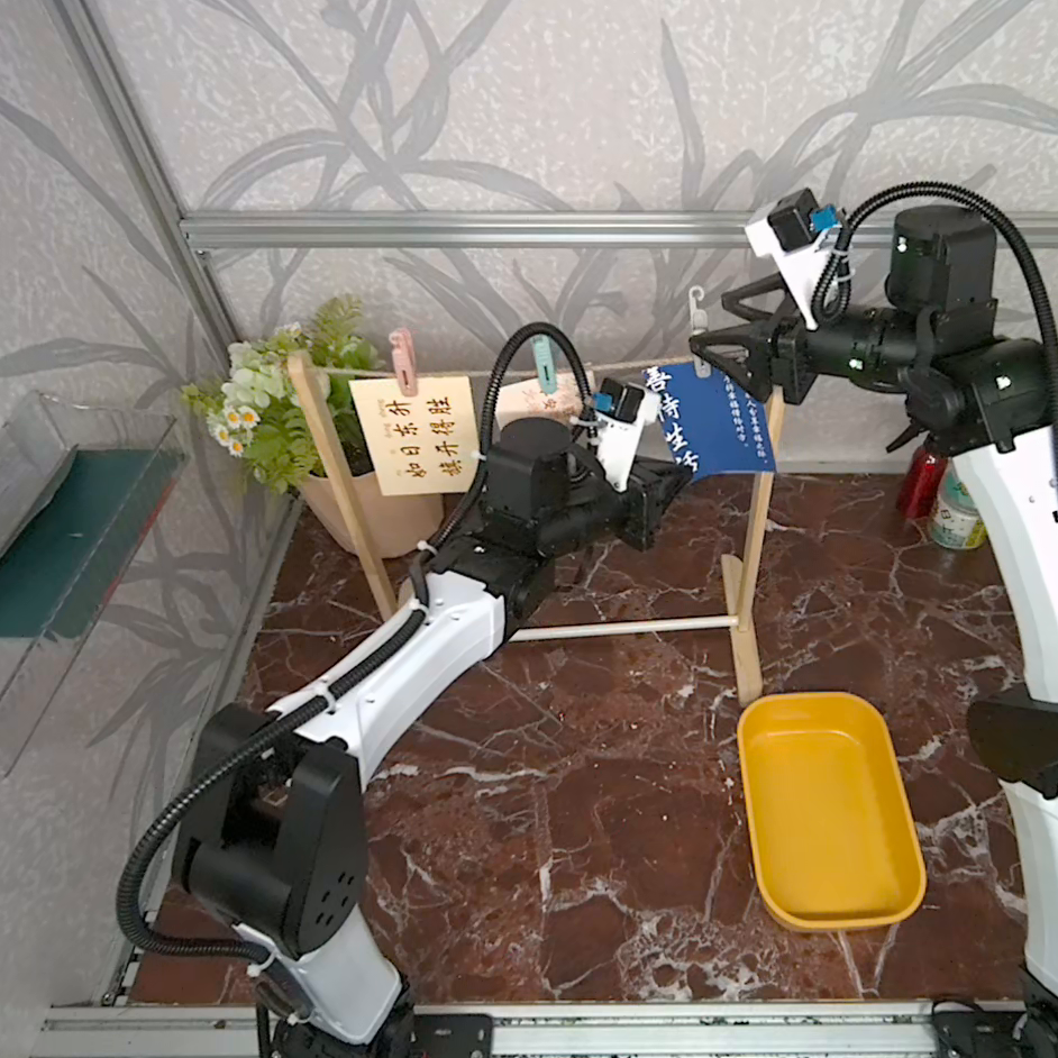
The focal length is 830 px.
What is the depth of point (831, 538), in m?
1.155
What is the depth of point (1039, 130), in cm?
89.9
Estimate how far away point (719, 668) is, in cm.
101.6
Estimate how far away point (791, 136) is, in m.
0.908
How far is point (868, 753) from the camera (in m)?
0.937
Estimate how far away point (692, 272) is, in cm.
103.0
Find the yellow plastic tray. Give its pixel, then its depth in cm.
(827, 755), 94.5 cm
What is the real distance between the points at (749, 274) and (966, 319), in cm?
51.0
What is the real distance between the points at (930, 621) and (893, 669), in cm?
9.2
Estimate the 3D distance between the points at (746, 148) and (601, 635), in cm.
60.1
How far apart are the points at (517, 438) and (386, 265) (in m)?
0.497
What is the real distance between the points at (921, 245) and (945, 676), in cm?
61.5
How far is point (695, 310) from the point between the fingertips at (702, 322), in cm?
1.2
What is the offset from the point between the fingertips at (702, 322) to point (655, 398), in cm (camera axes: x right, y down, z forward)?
-4.0, 5.9, 2.6
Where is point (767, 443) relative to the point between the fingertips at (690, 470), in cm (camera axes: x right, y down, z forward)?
7.1, -2.2, -3.6
